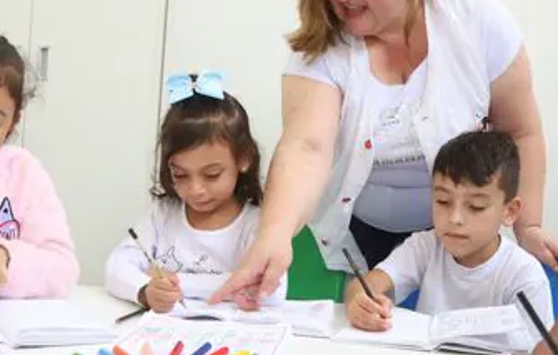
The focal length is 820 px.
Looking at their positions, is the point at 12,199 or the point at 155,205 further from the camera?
the point at 155,205

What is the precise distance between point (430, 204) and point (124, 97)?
5.54 ft

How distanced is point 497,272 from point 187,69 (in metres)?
1.78

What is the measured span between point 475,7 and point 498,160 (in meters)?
0.31

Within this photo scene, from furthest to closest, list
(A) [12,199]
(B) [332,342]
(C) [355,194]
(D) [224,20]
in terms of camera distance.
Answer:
1. (D) [224,20]
2. (C) [355,194]
3. (A) [12,199]
4. (B) [332,342]

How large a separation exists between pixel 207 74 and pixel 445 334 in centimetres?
93

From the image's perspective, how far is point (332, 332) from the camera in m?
1.15

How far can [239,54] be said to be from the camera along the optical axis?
2.96 metres

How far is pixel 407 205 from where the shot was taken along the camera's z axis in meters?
1.71

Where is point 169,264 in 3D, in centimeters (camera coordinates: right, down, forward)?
(-23, 18, 172)

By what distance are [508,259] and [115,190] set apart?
1.91 m

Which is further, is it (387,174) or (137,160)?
(137,160)

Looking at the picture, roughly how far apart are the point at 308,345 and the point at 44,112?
7.71 ft

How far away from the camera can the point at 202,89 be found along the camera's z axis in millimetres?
1789

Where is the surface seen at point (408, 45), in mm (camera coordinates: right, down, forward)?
(263, -266, 1645)

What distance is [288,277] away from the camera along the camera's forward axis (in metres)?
1.74

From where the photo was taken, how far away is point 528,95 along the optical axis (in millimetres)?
1710

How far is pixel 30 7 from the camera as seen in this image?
3.20 m

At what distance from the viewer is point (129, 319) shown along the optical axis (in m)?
1.19

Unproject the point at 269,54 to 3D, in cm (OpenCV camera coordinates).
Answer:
(-4, -44, 293)

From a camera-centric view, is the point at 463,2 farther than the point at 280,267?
Yes

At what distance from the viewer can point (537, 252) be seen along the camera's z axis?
166 centimetres

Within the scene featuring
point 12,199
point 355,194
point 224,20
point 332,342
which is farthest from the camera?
point 224,20
